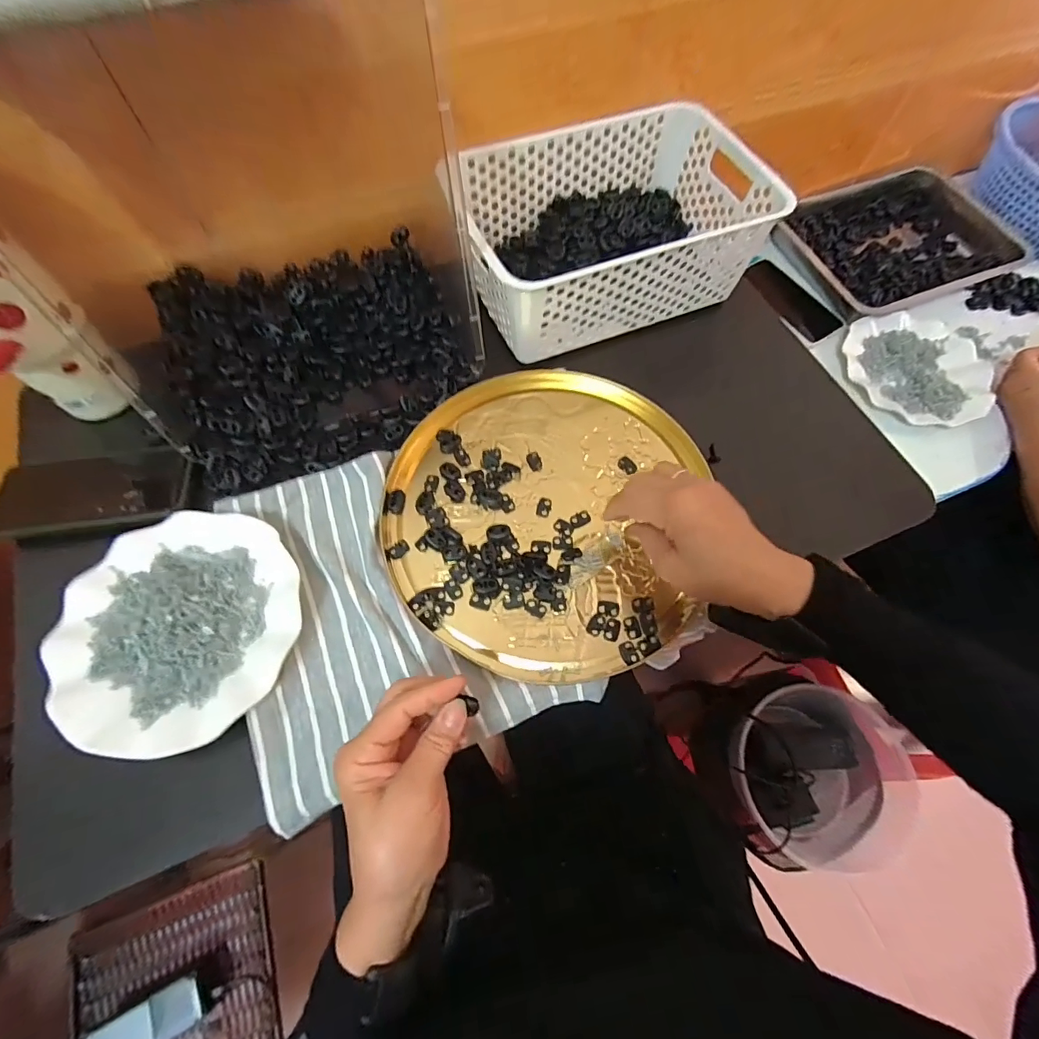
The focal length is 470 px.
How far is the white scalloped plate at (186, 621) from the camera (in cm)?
37.1
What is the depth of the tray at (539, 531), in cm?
42.5
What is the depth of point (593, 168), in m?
0.456
